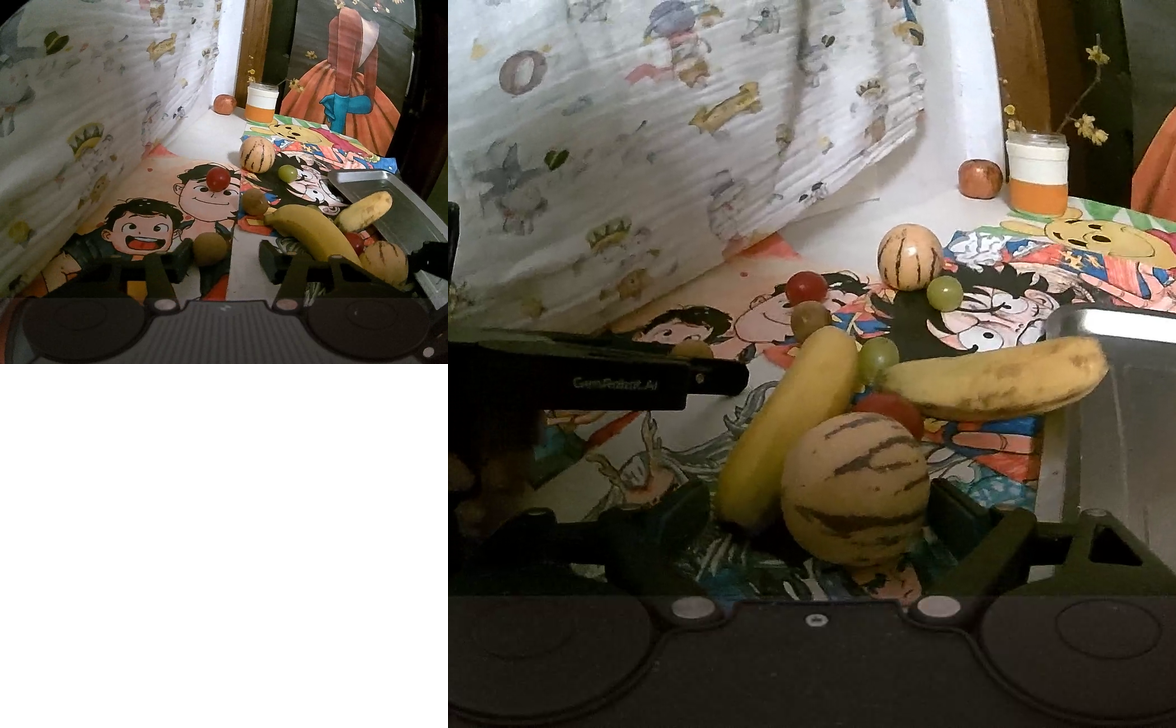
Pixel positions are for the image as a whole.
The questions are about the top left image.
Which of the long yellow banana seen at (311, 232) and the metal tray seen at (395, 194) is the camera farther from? The metal tray.
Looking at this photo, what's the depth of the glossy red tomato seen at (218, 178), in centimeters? 23.7 centimeters.
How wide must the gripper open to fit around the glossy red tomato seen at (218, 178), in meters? 0.030 meters.
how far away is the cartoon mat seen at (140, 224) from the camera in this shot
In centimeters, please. 18.4 centimeters.
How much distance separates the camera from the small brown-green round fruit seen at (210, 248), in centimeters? 14.8 centimeters.
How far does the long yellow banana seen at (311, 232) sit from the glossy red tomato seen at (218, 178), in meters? 0.120 meters.
